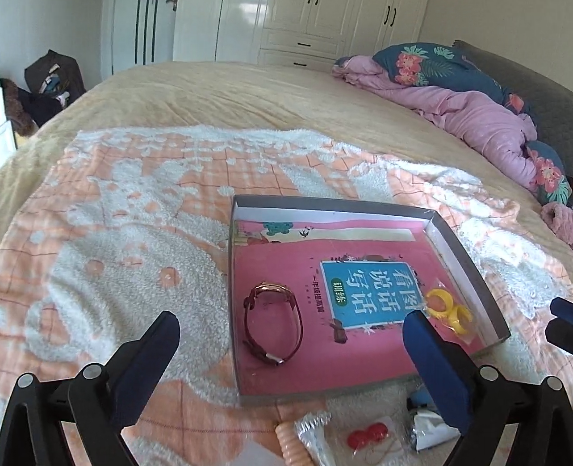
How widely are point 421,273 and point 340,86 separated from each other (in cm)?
124.1

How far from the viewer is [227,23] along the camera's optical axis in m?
1.86

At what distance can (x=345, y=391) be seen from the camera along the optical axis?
18.3cm

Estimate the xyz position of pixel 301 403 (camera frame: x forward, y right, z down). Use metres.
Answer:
(0.190, 0.012, 0.136)

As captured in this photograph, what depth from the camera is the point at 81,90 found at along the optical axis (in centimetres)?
137.0

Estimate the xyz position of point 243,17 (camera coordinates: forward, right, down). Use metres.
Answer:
(1.843, -0.379, -1.889)

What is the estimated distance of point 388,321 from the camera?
0.26 meters

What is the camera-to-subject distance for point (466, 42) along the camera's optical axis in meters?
1.58

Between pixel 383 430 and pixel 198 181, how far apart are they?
0.38m

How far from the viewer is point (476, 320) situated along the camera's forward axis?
27.1cm

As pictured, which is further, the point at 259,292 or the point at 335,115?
the point at 335,115

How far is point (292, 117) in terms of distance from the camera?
0.69 m

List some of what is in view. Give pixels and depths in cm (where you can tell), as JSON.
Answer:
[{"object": "peach spiral hair tie", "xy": [299, 460]}, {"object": "dark red watch", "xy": [274, 324], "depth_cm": 24.3}, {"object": "shallow grey box", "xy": [473, 268], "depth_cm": 30.1}]

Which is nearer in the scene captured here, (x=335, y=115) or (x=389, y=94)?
(x=335, y=115)

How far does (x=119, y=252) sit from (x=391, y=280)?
315 millimetres

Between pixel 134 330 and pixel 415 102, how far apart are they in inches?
56.51

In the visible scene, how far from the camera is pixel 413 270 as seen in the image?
1.059ft

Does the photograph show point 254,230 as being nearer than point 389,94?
Yes
